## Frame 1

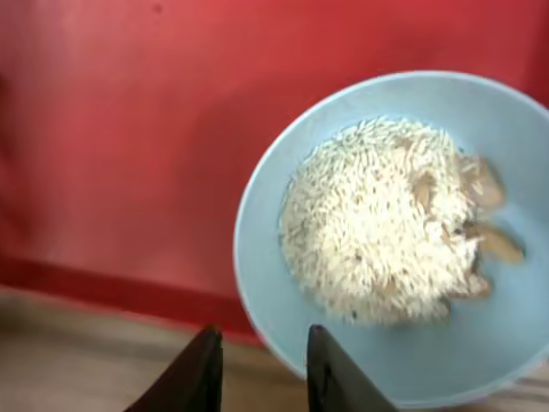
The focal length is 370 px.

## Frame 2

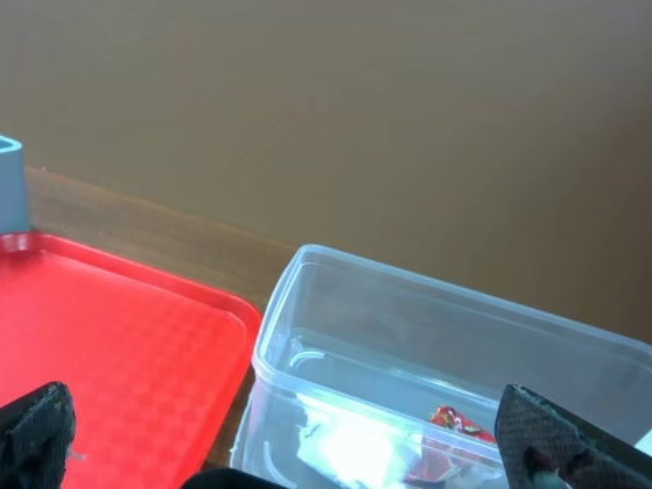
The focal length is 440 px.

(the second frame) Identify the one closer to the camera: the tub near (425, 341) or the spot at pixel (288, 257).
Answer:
tub near (425, 341)
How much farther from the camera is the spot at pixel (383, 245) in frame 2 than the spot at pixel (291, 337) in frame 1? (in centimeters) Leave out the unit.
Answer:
46.7
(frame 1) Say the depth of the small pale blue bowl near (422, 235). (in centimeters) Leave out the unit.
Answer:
16.2
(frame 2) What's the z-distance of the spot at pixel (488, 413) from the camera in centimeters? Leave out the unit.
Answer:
40.4
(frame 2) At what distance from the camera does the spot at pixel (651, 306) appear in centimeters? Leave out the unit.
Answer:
60.7
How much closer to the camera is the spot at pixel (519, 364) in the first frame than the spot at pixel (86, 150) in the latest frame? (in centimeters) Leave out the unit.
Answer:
47.3
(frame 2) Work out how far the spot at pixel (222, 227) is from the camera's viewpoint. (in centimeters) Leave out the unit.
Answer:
61.4
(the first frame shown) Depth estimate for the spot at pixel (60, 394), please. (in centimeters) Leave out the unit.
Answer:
21.3
